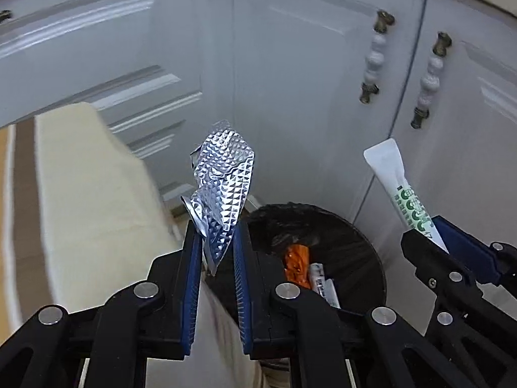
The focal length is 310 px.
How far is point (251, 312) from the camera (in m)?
0.073
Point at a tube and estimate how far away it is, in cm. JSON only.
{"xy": [384, 159], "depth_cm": 17.6}
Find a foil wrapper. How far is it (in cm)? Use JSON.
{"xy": [224, 157], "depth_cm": 13.7}
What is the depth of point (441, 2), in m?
0.233
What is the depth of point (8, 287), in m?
0.166
